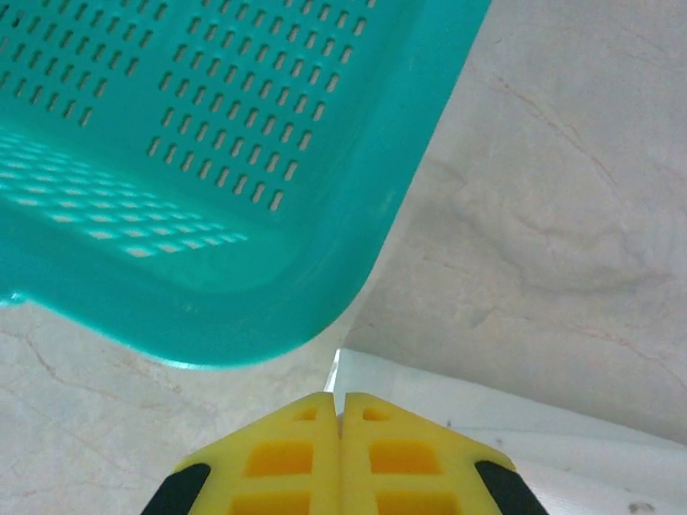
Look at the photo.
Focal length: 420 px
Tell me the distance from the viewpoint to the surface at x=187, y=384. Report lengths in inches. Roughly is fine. 7 inches
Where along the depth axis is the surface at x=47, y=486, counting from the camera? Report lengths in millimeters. 180 millimeters
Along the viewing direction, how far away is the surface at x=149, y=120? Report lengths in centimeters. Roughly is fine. 19 centimeters
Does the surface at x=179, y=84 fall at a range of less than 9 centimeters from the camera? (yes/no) no
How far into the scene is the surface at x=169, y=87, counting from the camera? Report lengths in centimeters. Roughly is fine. 19 centimeters
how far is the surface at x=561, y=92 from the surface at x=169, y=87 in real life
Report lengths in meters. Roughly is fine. 0.18 meters
